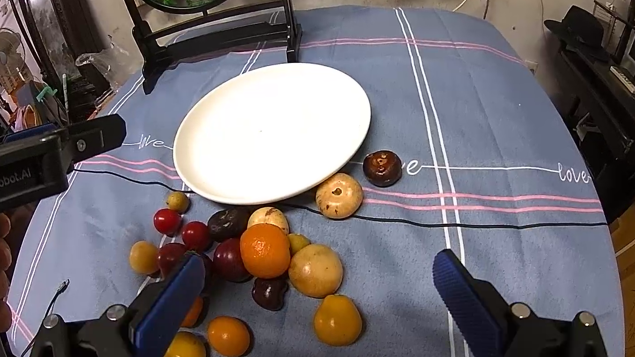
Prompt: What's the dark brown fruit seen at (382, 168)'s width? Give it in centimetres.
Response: ~4.1 cm

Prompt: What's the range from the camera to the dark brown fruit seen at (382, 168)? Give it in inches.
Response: ~11.1 in

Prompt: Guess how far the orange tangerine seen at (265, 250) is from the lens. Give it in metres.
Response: ~0.204 m

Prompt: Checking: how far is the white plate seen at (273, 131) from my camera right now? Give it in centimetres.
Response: ~35.6 cm

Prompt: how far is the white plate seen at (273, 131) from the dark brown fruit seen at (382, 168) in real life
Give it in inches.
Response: ~6.1 in

